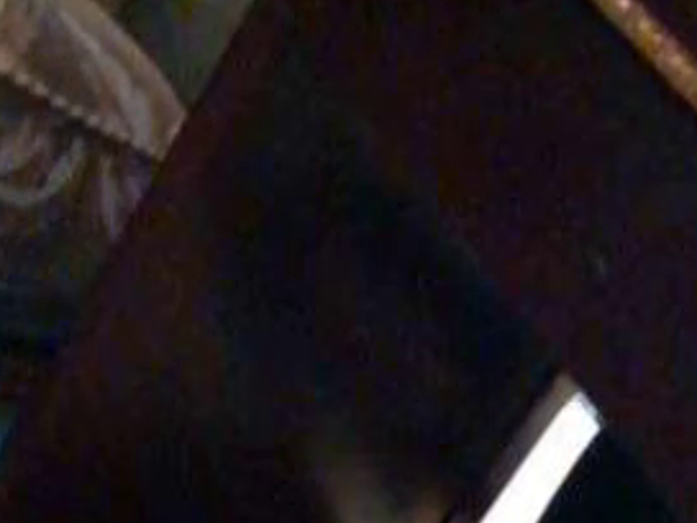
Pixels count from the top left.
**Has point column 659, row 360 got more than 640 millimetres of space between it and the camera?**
nope

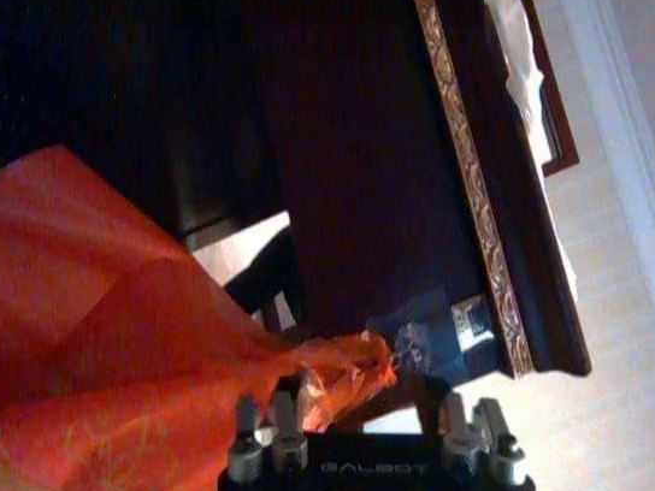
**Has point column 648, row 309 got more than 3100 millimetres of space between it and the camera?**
nope

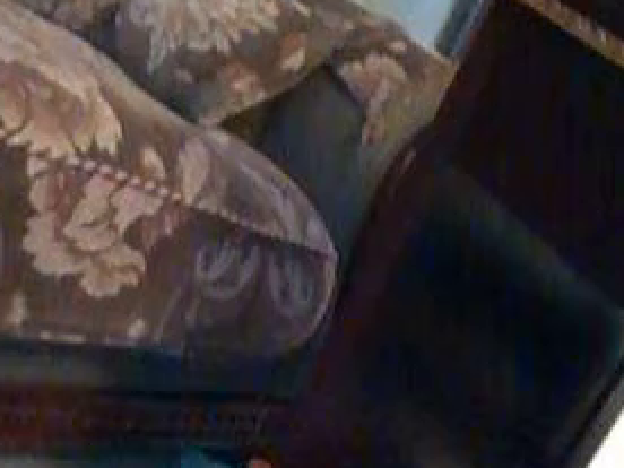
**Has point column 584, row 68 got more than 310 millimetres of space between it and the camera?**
yep

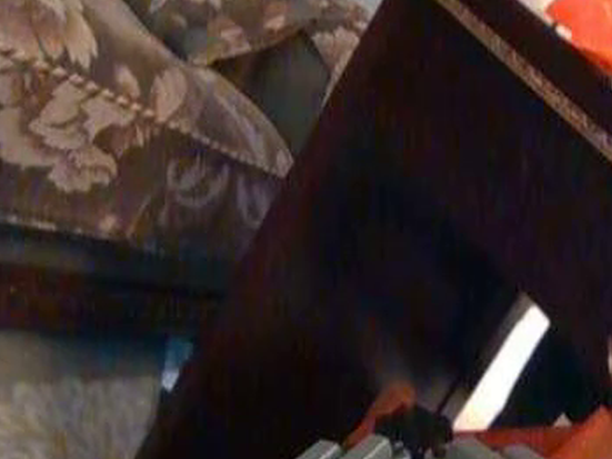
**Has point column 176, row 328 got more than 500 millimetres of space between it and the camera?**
yep

